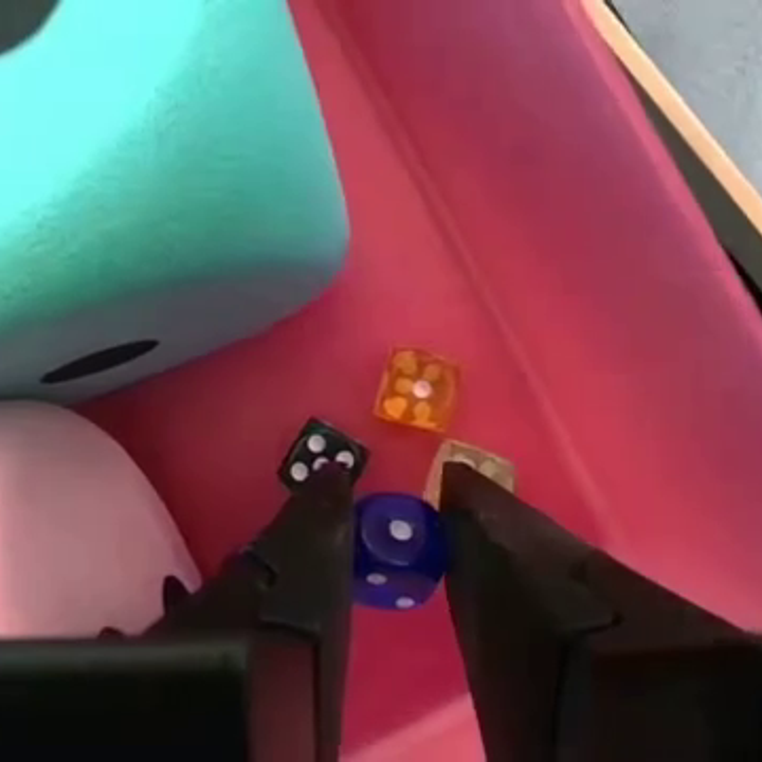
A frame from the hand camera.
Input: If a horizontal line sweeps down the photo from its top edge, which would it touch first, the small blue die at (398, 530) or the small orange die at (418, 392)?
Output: the small orange die
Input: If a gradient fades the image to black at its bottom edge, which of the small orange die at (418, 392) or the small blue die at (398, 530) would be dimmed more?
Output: the small blue die
